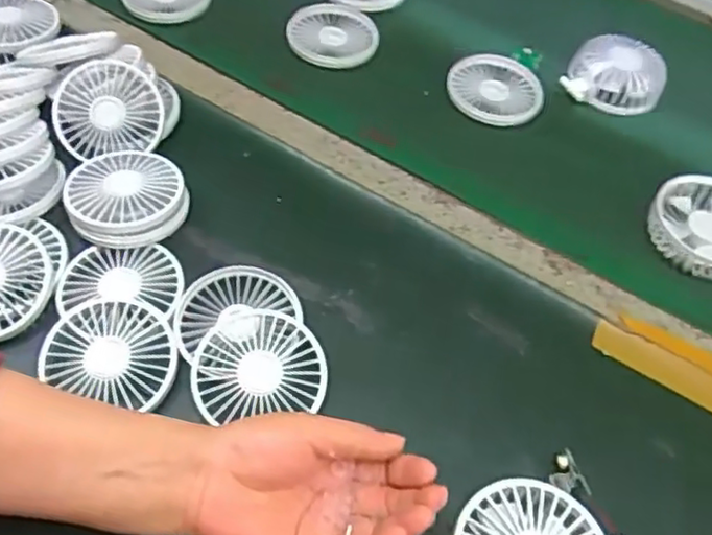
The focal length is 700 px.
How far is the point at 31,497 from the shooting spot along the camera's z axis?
1.225 ft

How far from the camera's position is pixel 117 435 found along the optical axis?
385mm

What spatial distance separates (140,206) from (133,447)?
21.4 cm

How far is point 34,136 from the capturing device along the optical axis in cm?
56.2

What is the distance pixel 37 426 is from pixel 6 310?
141mm

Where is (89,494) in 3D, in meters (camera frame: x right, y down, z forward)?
(-0.141, 0.119, 0.372)

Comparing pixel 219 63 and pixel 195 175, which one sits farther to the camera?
pixel 219 63

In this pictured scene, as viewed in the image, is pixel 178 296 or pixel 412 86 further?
pixel 412 86

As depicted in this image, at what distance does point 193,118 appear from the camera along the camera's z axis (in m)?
0.61

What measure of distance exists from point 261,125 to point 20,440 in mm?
339

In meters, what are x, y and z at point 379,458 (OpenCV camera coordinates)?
(0.013, 0.109, 0.412)

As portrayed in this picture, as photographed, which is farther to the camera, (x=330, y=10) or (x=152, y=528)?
(x=330, y=10)

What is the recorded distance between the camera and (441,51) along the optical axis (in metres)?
0.68

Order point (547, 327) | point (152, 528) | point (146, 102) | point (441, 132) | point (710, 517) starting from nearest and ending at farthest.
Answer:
point (152, 528) < point (710, 517) < point (547, 327) < point (146, 102) < point (441, 132)

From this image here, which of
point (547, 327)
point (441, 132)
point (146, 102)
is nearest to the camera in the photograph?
point (547, 327)

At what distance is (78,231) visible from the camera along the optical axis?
521 mm

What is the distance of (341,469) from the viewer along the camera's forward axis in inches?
16.16

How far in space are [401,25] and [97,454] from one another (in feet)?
1.71

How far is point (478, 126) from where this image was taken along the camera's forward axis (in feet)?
2.15

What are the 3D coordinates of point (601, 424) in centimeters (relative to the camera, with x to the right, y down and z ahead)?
(16.8, 10.7, 49.2)

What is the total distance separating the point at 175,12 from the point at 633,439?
1.863 ft

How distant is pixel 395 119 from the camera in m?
0.67

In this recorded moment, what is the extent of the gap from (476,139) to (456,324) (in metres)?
0.22
